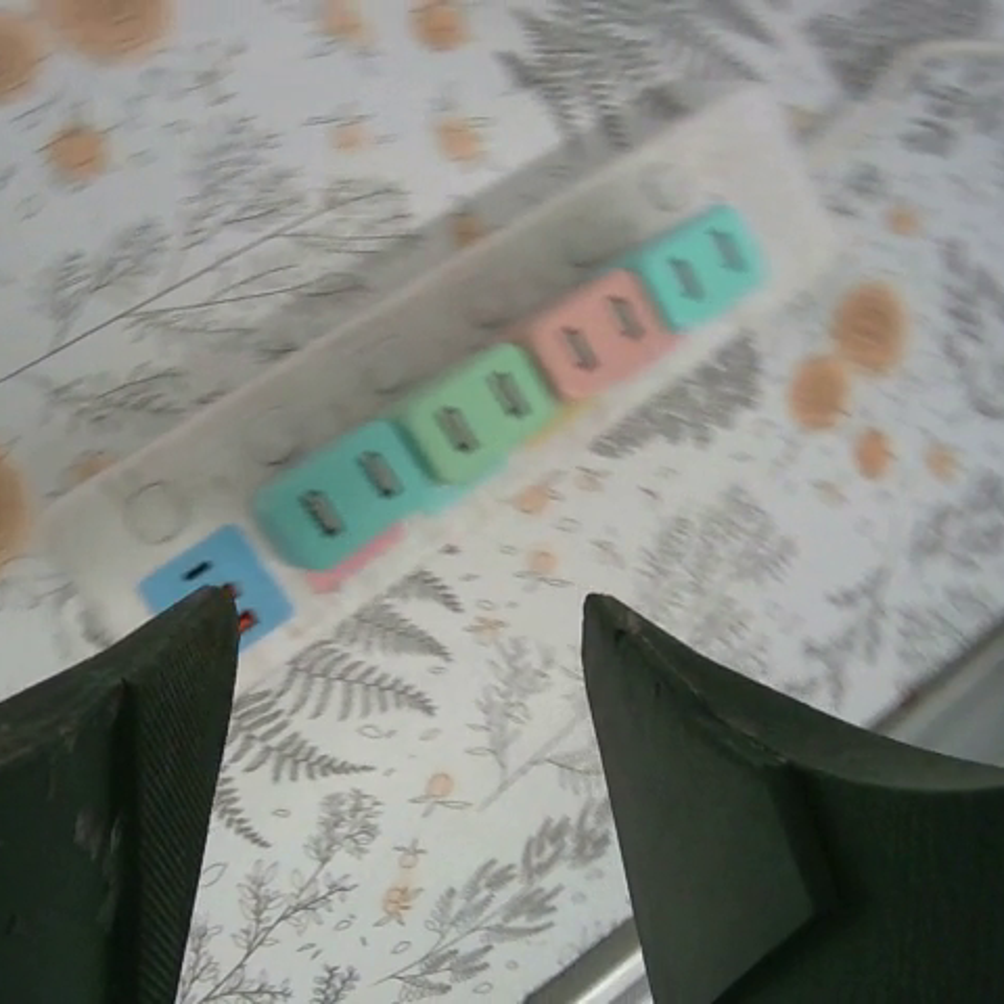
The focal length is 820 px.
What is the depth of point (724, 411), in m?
0.33
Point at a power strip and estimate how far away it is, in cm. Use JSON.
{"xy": [172, 521], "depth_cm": 24.0}
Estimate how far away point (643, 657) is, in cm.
10.8
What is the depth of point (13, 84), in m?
0.26
